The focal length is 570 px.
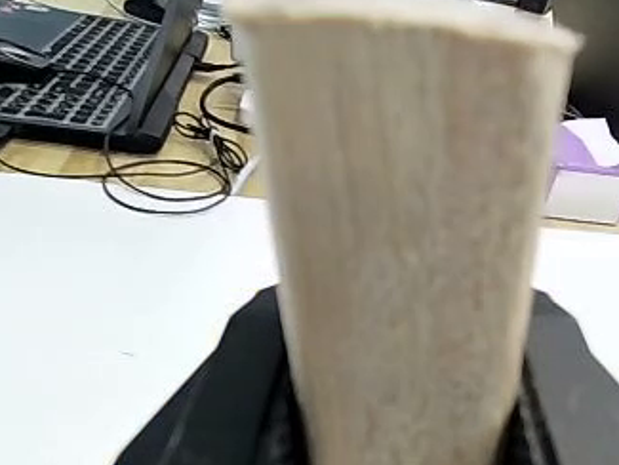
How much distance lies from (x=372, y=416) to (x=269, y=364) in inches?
0.53

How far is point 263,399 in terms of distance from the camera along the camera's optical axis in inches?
2.46

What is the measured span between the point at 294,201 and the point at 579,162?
0.61 metres

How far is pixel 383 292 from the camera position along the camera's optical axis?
0.188 ft

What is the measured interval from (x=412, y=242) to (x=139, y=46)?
800mm

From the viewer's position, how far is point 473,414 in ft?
0.20

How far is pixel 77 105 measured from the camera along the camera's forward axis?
62.3 centimetres

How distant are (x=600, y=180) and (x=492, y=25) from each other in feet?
1.99

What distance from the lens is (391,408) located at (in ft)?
0.20

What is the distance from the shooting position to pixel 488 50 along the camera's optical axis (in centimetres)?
5.0

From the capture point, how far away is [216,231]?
50.7 cm

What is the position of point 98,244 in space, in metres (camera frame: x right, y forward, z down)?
(-0.158, 0.476, 0.011)

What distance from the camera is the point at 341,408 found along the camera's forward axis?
0.06m

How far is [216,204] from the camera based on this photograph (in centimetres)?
53.4

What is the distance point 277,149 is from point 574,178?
585 mm

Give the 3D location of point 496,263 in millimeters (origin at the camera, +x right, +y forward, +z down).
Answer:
(18, 55, 3)

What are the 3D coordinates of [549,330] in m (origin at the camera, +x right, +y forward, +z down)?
(0.029, 0.066, 0.012)

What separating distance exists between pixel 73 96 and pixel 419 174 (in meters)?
0.65
